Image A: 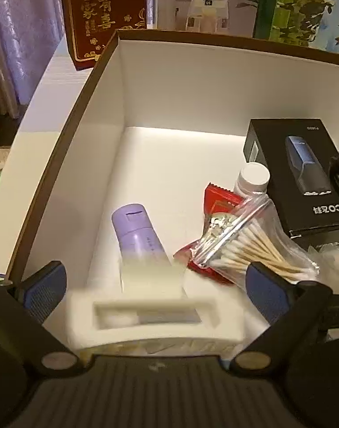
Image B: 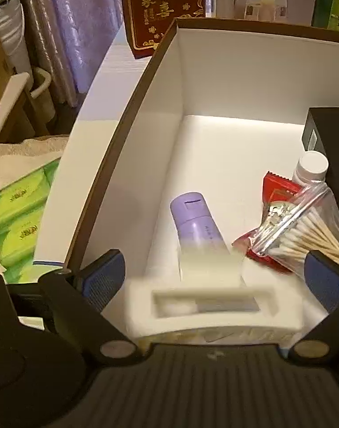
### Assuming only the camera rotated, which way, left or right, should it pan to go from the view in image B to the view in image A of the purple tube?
right

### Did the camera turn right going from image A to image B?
no

